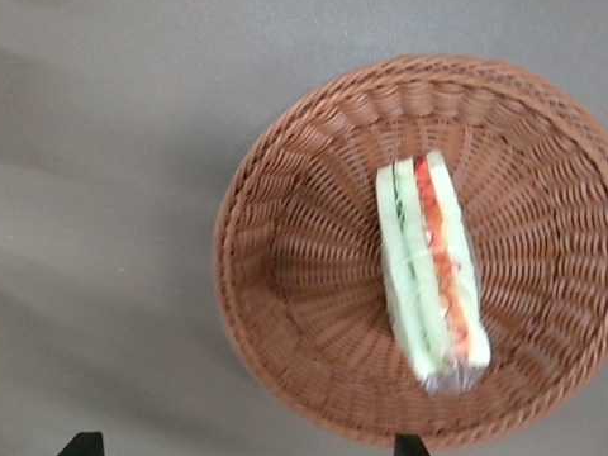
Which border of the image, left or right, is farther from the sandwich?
left
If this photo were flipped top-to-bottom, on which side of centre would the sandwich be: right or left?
right
